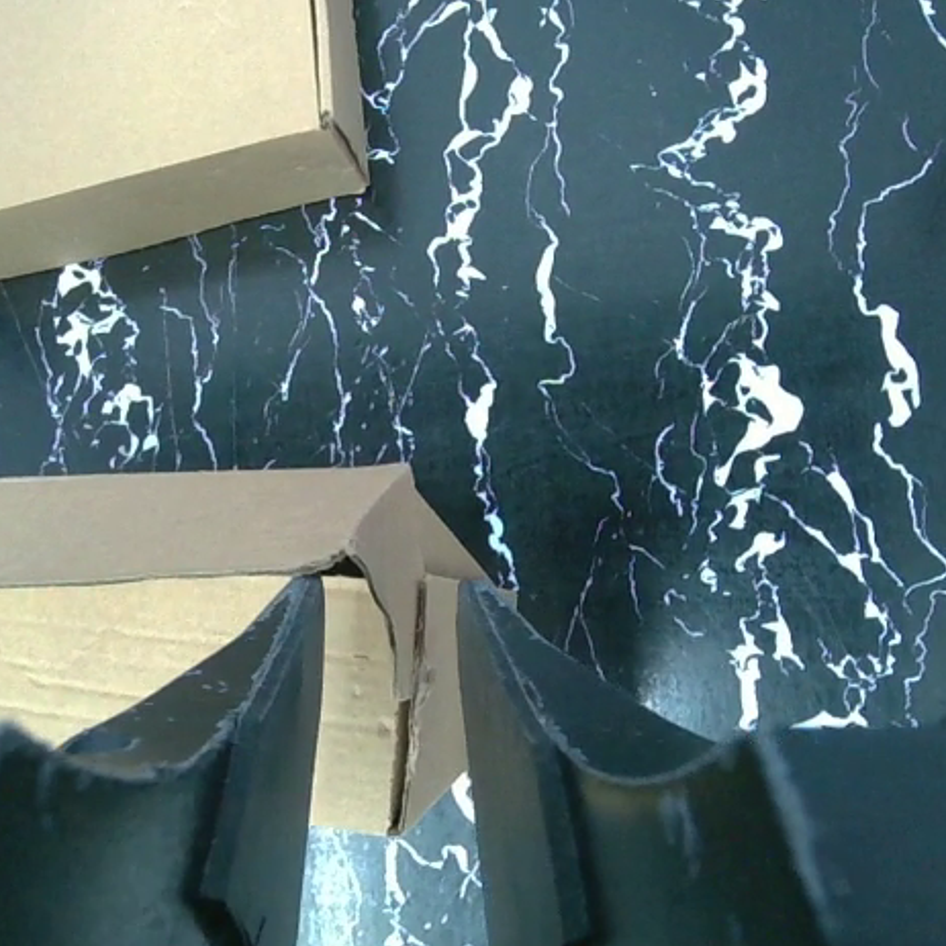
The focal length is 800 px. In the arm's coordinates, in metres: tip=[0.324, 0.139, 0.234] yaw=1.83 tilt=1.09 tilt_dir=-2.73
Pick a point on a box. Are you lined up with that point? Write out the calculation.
Box: at (48, 129)
Spot straight below the gripper: (533, 625)
Gap right in the image ≈ -0.218 m
Gap up in the image ≈ 0.242 m
Image right, in the arm's axes = (cos(yaw), sin(yaw)) = (cos(1.83), sin(1.83)) = (-0.256, 0.967)
Image up, in the arm's axes = (-sin(yaw), cos(yaw)) = (-0.967, -0.256)
Move = gap right × image right + gap up × image up = -0.218 × (-0.256, 0.967) + 0.242 × (-0.967, -0.256) = (-0.178, -0.273) m
Target = tip + move = (0.324, 0.139) + (-0.178, -0.273) = (0.146, -0.134) m
Length of the move = √((-0.178)² + (-0.273)²) = 0.326 m
Lined up (within 0.02 m)? 0.326 ≥ 0.02, so no
